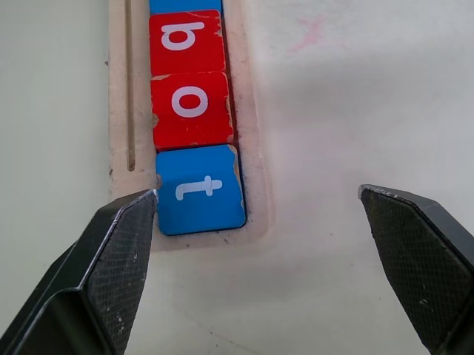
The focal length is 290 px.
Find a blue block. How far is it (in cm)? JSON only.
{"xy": [200, 192], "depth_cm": 10.8}
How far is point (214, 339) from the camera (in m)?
0.104
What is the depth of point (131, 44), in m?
0.128
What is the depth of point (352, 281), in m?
0.104
